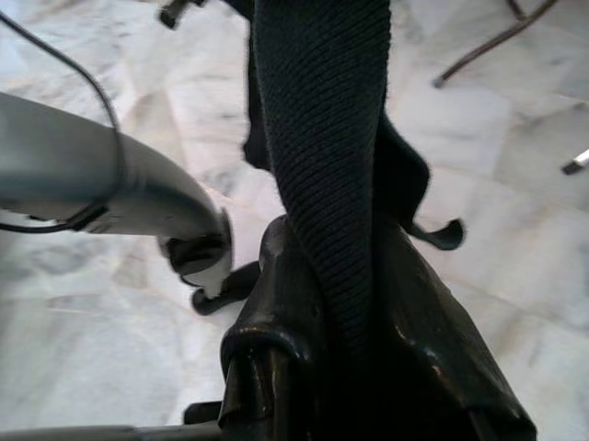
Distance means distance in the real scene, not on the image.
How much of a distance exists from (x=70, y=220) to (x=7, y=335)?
2.638 feet

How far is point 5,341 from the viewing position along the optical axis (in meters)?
0.862

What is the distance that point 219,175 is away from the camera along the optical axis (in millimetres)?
960

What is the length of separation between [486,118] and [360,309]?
1033 mm

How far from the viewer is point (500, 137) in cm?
91.0

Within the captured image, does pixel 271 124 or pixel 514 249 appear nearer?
pixel 271 124

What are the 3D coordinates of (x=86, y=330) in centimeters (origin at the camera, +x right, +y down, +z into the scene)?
(-47.7, 26.2, 84.4)

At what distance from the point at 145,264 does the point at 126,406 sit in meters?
0.307

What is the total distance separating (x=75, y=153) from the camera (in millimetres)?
273

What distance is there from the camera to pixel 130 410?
75.8 centimetres

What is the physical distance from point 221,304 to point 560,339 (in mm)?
680

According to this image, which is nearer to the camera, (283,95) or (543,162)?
(283,95)

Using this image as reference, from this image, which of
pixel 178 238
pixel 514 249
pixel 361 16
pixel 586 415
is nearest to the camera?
pixel 361 16

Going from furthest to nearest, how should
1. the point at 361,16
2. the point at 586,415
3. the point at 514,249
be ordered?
the point at 514,249 > the point at 586,415 > the point at 361,16

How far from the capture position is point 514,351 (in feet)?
2.336

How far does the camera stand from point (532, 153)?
88.5 centimetres

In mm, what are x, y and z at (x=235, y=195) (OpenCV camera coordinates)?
(-149, -53, 929)

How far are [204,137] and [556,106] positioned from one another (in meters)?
0.916

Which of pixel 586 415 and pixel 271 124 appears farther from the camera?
pixel 586 415

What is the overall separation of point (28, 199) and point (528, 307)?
33.55 inches

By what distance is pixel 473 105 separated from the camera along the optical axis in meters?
0.956

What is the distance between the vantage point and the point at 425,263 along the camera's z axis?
0.218 feet

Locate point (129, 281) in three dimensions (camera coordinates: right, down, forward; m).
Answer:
(-0.393, 0.155, 0.875)
